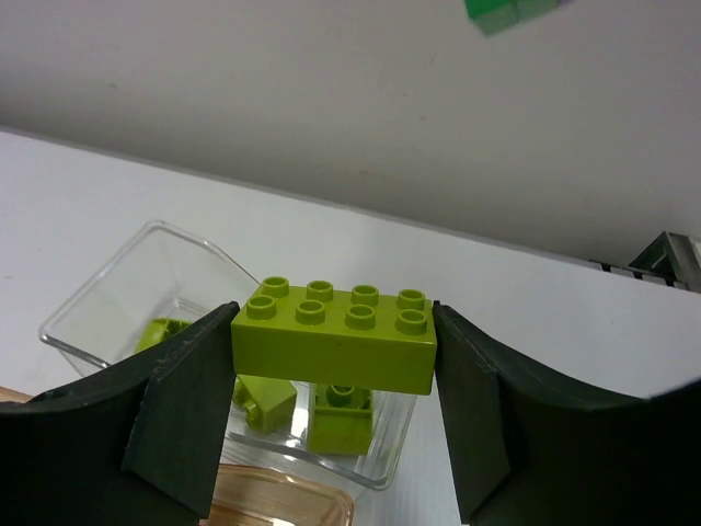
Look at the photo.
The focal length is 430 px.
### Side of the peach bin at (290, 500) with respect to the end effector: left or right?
left

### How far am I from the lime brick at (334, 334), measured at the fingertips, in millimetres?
21

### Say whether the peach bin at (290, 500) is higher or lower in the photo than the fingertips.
lower

